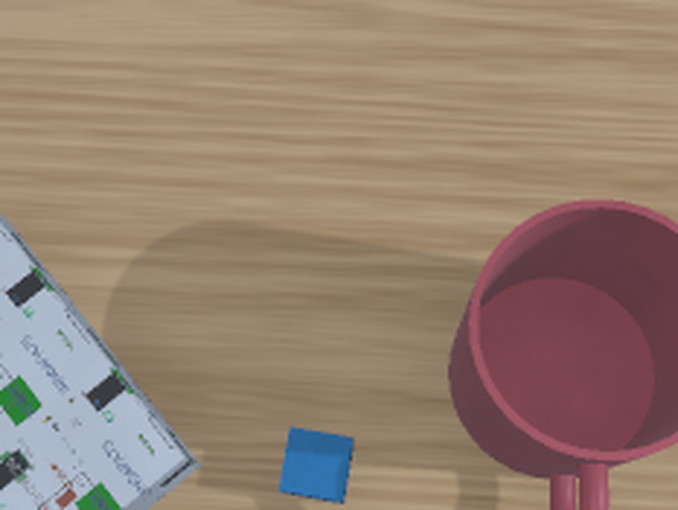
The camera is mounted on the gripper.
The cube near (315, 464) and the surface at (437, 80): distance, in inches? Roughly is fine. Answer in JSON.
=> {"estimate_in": 7}
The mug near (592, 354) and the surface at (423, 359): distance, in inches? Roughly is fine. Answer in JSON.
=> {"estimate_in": 3}
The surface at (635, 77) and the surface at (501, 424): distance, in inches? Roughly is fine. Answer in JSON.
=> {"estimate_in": 8}
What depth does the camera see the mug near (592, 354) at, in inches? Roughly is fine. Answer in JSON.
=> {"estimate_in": 18}
